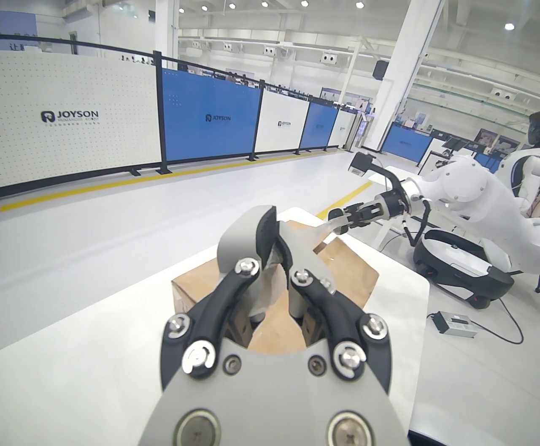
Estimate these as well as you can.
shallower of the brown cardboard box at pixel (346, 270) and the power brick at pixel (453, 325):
The brown cardboard box
